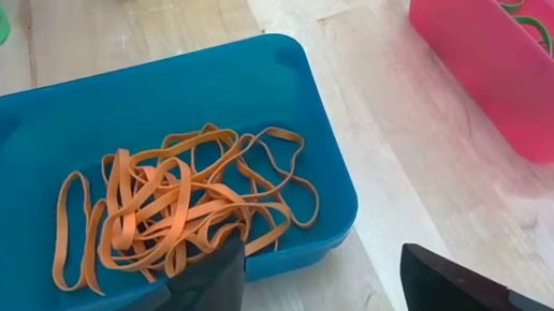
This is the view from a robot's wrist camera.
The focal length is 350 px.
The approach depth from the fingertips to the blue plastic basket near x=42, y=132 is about 11.5 centimetres.
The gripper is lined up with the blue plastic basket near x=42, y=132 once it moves 16.4 centimetres left and 1.8 centimetres up.
